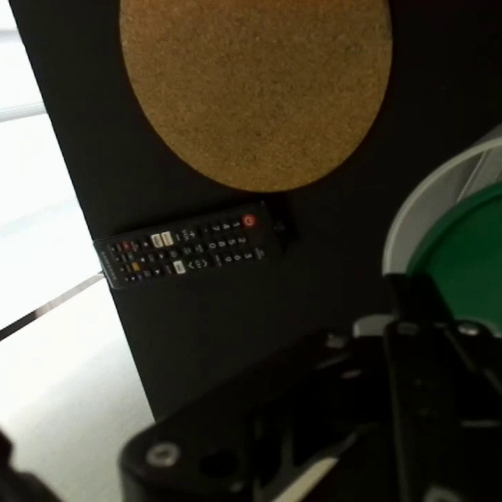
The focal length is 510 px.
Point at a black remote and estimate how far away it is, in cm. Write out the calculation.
Location: (221, 239)
Endpoints: (181, 220), (193, 272)
Size in the image = √((193 − 181)² + (272 − 220)²) = 53 px
Real size ≈ 4.1 cm
Depth = focal length × real size / size in the image = 510 × 4.1 / 53 = 39.5 cm
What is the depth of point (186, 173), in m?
0.37
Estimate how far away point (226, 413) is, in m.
0.10
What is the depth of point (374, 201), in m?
0.33
